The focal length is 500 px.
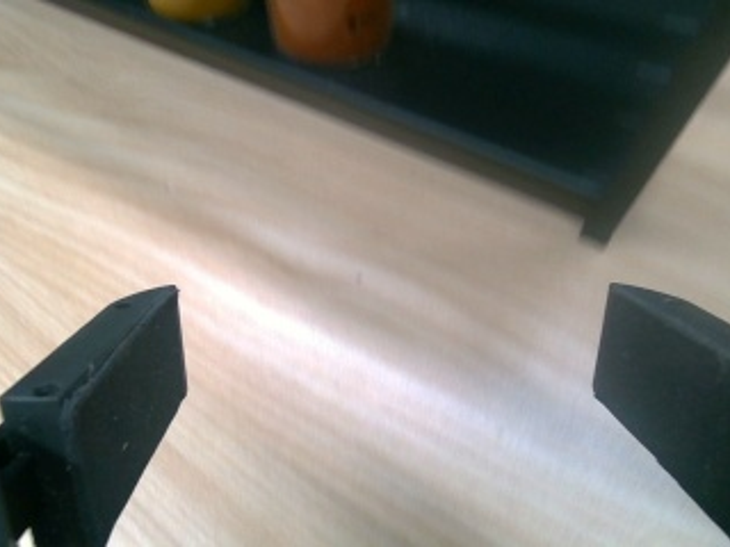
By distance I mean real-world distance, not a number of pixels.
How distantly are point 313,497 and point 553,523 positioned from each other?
6.0cm

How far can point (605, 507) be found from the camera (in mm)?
127

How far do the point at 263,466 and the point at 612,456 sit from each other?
93 millimetres

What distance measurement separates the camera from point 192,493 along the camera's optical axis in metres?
0.126

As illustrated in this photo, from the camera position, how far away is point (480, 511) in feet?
0.412

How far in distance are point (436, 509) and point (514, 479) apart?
0.072 feet

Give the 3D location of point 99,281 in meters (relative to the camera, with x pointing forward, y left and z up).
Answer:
(0.169, 0.093, -0.003)

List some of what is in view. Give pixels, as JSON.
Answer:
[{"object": "red-orange jar", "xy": [329, 26]}, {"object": "black rack", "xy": [589, 147]}]

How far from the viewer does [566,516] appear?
12.6 centimetres

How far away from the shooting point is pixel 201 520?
0.122 metres

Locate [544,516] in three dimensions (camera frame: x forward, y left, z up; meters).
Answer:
(0.125, -0.045, -0.061)

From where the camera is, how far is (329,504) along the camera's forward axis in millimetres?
126

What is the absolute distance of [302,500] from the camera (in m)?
0.126

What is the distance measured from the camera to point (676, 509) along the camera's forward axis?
0.129 metres

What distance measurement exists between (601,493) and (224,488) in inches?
3.80
